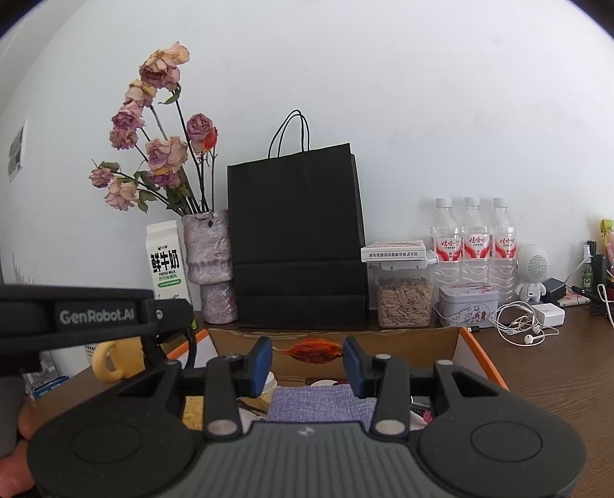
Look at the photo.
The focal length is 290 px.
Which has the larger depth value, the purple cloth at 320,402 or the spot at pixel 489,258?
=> spot at pixel 489,258
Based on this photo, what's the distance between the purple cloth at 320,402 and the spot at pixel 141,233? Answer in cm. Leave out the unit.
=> 76.6
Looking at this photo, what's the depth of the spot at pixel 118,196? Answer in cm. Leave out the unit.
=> 46.1
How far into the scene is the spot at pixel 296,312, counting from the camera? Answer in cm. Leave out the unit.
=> 53.3
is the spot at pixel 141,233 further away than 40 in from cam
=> no
